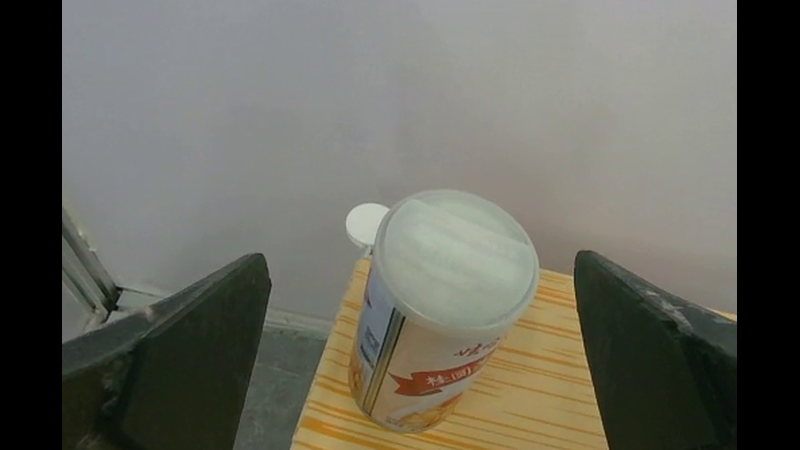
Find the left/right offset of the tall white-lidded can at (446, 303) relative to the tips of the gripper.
0.010 m to the right.

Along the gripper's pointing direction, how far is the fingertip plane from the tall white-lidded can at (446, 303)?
0.014 m.

